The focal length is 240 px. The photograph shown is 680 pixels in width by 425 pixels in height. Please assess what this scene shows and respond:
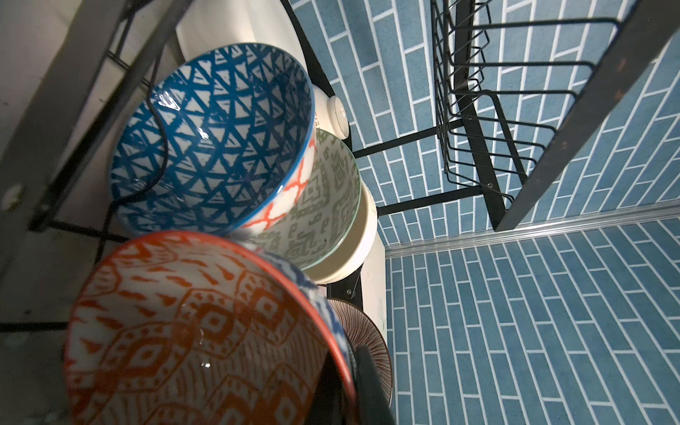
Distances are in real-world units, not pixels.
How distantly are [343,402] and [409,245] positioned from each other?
32.87 inches

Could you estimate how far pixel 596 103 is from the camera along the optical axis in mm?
101

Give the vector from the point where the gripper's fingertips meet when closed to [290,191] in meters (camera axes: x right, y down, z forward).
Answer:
(-0.025, -0.064, 0.017)

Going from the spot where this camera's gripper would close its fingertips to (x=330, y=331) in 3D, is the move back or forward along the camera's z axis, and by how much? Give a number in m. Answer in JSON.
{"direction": "back", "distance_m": 0.026}

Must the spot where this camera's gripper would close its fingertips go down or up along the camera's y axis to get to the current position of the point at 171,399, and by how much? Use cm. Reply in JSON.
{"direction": "down", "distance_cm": 2.9}

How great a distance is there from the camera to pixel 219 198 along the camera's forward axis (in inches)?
6.30

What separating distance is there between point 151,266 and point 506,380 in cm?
75.4

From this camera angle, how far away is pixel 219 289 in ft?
0.40

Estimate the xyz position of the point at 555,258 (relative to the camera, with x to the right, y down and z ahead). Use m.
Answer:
(0.612, 0.097, 0.700)

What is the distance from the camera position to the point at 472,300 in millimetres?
712

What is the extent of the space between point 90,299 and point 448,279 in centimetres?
81.9

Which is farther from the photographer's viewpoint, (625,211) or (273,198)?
(625,211)

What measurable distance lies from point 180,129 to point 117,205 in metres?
0.06

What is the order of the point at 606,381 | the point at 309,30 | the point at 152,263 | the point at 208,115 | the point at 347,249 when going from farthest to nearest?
1. the point at 606,381
2. the point at 309,30
3. the point at 347,249
4. the point at 208,115
5. the point at 152,263

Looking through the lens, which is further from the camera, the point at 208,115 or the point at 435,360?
the point at 435,360

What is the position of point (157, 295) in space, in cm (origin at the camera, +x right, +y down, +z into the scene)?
(-8.5, 3.1, 10.7)

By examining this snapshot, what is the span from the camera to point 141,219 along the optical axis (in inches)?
4.66

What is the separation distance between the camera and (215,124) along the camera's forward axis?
16.5 centimetres

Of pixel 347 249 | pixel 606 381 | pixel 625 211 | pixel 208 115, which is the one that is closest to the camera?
pixel 208 115

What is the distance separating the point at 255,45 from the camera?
136 mm

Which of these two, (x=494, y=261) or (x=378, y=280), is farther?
(x=494, y=261)

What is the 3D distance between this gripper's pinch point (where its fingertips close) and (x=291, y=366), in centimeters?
4.3

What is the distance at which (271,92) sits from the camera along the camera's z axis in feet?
0.50

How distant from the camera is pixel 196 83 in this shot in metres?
0.15

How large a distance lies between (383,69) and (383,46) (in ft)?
0.12

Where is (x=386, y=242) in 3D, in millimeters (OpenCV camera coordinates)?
(148, 71, 883)

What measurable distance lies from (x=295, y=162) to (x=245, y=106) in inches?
3.51
